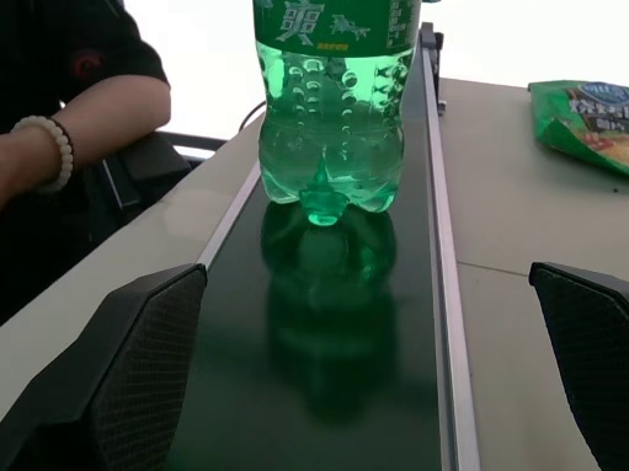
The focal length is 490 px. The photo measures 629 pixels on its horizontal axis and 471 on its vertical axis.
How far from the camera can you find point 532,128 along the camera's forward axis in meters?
0.469

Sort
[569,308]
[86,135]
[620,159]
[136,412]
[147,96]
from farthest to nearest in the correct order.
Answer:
[147,96]
[86,135]
[620,159]
[569,308]
[136,412]

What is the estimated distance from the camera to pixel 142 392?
69 mm

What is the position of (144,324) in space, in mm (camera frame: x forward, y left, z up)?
(73, 25, -13)

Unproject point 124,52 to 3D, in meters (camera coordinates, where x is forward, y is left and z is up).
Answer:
(0.617, 0.241, 0.234)

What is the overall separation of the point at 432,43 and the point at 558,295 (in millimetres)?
453

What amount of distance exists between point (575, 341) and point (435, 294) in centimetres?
9.0

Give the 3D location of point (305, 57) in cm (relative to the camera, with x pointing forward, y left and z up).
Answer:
(19.1, 0.3, 7.1)

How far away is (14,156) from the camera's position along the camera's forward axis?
1.419 feet

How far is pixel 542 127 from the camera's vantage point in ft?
1.398

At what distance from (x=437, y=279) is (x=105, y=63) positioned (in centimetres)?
56.7

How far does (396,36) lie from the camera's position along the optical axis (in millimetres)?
189

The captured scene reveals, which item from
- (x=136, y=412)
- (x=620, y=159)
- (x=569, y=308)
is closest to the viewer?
(x=136, y=412)

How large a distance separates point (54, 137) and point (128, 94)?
12.7 cm

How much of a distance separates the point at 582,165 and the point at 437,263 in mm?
291

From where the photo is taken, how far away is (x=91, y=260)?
31.6cm

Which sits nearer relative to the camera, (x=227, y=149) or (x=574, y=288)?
(x=574, y=288)

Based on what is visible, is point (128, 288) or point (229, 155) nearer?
point (128, 288)

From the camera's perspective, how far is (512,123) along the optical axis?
1.570 ft

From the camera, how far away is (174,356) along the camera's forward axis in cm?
8.3

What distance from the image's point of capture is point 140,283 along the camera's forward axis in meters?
0.085

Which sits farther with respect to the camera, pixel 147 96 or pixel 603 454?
pixel 147 96

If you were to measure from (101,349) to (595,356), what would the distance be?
7.6 centimetres
